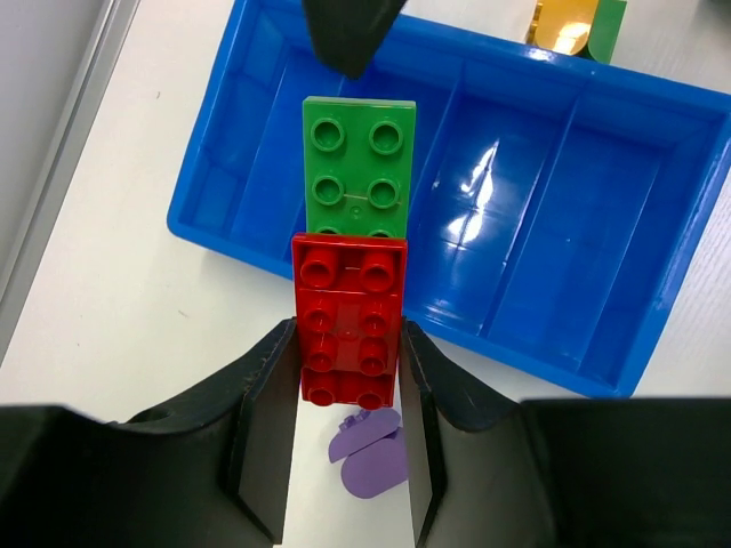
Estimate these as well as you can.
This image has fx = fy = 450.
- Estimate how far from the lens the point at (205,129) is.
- 33.5 centimetres
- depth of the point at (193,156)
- 33.7 centimetres
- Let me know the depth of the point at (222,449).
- 6.7 centimetres
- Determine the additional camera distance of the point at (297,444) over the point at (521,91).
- 8.0 centimetres
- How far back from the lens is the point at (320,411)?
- 40.4 centimetres
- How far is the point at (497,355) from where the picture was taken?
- 29.3 centimetres
